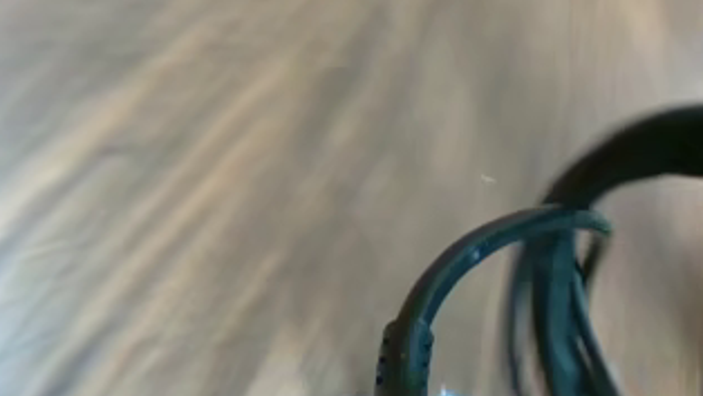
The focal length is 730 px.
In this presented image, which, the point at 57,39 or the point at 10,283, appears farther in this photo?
the point at 57,39

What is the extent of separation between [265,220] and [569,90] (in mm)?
235

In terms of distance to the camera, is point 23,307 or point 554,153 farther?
point 554,153

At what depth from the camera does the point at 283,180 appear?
237mm

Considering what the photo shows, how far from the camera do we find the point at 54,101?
193 millimetres

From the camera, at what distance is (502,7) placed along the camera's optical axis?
1.216 ft

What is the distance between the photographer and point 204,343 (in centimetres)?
20.2

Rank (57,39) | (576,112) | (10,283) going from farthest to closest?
(576,112) > (57,39) > (10,283)

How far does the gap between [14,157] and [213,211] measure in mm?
55

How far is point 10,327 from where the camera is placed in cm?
17.1

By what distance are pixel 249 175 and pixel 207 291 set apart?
4.0 cm

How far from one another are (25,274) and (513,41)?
270 mm

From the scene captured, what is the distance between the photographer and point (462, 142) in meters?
0.31

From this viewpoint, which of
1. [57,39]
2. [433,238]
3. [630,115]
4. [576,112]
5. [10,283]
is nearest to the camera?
[10,283]

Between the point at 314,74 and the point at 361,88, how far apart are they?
23mm

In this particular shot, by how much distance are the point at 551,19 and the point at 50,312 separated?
0.32 meters

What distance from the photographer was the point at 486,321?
0.29 meters

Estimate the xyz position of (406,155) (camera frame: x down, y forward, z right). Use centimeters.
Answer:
(-1.7, 28.3, 2.2)

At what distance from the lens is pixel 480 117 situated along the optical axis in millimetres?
328

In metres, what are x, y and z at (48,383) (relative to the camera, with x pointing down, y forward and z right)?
(0.042, 0.173, -0.069)

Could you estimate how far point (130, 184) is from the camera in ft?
0.66

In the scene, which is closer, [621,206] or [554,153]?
[554,153]

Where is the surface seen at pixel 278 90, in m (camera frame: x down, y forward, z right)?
(-0.036, 0.247, -0.024)
